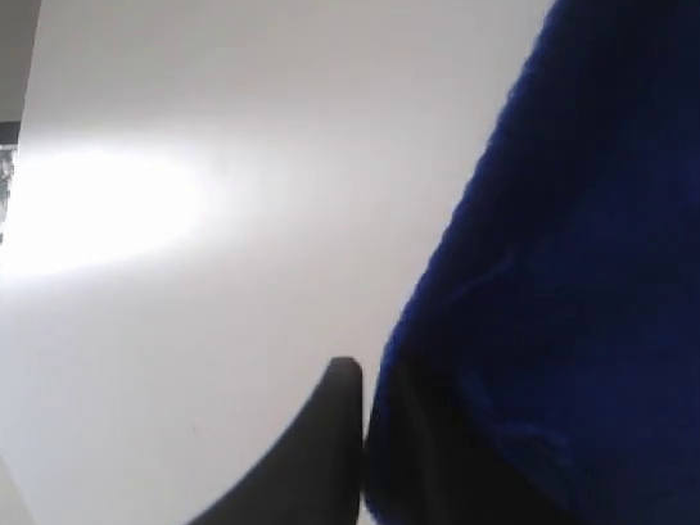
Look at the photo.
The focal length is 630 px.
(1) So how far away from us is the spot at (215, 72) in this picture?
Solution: 0.354 metres
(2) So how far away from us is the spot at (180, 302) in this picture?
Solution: 0.422 metres
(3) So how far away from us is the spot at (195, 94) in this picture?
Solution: 0.370 metres
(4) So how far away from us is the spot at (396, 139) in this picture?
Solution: 0.269 metres
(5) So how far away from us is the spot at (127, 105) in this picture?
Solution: 0.428 metres
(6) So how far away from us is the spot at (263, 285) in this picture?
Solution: 0.354 metres
